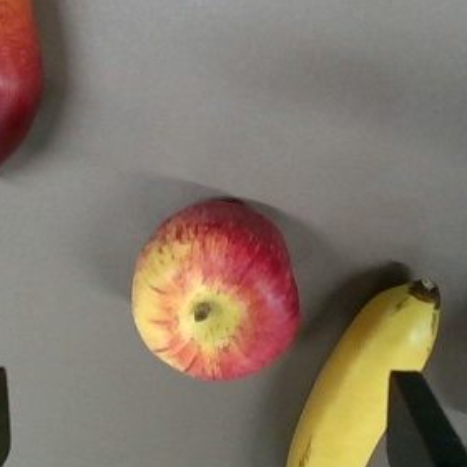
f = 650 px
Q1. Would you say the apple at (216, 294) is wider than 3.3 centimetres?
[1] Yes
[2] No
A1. [1] Yes

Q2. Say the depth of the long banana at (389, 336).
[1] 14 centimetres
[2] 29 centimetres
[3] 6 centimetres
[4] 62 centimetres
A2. [2] 29 centimetres

